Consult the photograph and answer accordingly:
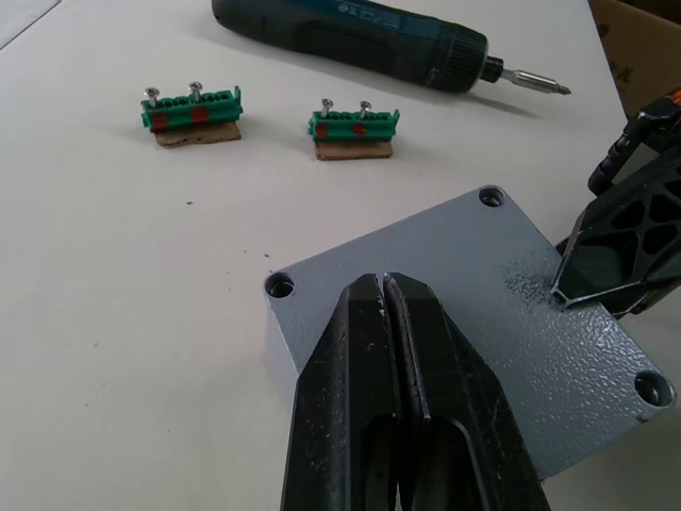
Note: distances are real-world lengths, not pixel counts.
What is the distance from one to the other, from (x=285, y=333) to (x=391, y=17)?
21.9 centimetres

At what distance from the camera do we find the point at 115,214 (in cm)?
18.0

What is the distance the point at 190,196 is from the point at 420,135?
0.136 m

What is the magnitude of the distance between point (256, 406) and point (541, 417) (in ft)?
0.308

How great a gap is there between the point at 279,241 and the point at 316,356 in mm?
124

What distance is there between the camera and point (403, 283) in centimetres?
9.1

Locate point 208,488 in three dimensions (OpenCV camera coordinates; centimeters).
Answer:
(-4.2, 7.4, 13.1)

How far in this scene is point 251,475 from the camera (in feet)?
0.444

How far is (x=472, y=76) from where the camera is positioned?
10.22 inches

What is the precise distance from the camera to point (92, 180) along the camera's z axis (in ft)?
0.615

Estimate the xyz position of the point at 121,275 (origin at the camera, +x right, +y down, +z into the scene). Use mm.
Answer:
(-87, 8, 165)

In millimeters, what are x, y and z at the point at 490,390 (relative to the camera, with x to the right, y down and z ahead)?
(23, 21, 64)

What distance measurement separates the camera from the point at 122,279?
164 millimetres

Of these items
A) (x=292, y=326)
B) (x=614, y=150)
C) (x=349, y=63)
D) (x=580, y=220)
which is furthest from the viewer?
(x=349, y=63)

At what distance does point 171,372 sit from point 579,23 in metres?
0.448

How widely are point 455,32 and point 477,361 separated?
23.8 cm

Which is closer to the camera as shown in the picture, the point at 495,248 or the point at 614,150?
the point at 495,248

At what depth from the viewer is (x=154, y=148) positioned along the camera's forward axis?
205mm

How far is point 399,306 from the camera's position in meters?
0.082

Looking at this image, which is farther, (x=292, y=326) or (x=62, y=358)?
(x=62, y=358)

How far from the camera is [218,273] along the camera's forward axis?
174 millimetres

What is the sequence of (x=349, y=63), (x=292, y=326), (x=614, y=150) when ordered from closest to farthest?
(x=292, y=326) → (x=614, y=150) → (x=349, y=63)

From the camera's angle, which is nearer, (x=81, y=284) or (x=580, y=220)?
(x=580, y=220)
